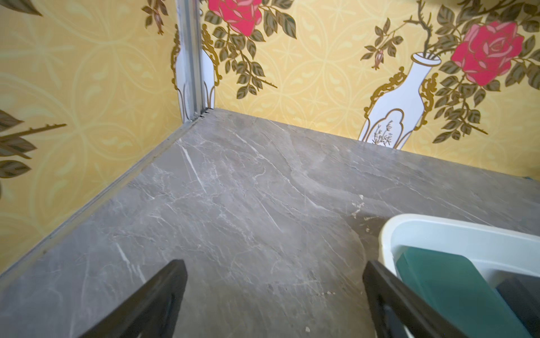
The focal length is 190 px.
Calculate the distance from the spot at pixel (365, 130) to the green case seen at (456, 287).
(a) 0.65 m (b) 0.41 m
(b) 0.41 m
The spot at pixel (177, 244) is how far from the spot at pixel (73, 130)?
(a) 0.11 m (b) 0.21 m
(b) 0.21 m
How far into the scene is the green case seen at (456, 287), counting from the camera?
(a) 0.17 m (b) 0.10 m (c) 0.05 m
(a) 0.17 m
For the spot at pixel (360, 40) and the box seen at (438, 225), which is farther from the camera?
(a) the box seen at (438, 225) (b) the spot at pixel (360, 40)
(b) the spot at pixel (360, 40)
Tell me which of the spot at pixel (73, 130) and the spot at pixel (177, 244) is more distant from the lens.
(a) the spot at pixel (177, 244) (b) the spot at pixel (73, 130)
(b) the spot at pixel (73, 130)
